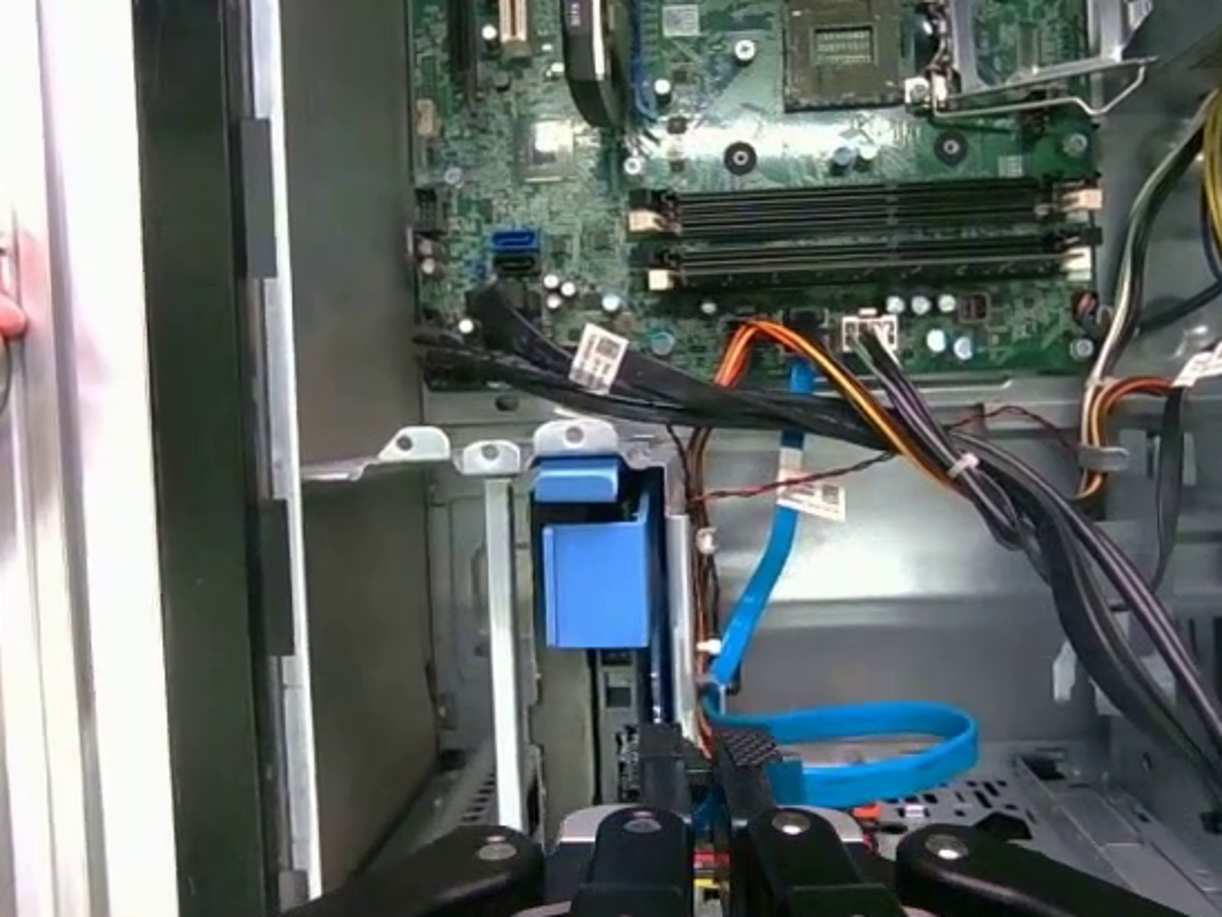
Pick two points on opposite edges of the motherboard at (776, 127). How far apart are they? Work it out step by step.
Real span ≈ 24.4 cm
Edges: (413, 127), (1091, 127)
Span in pixels = 1091 − 413 = 678 px
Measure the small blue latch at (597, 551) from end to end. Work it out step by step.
Real span ≈ 4.0 cm
Edges: (597, 458), (597, 648)
Span in pixels = 648 − 458 = 190 px
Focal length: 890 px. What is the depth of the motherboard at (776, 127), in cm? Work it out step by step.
Distance = focal length × real span ÷ span in pixels = 890 × 24.4 ÷ 678 = 32.0 cm
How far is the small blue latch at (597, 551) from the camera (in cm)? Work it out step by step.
Distance = focal length × real span ÷ span in pixels = 890 × 4.0 ÷ 190 = 18.7 cm
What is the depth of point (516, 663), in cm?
19.0
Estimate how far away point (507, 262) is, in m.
0.321
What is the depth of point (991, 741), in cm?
33.6
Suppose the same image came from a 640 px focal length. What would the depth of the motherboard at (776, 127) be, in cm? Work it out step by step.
Distance = focal length × real span ÷ span in pixels = 640 × 24.4 ÷ 678 = 23.0 cm
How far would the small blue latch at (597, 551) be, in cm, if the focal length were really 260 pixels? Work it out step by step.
Distance = focal length × real span ÷ span in pixels = 260 × 4.0 ÷ 190 = 5.5 cm
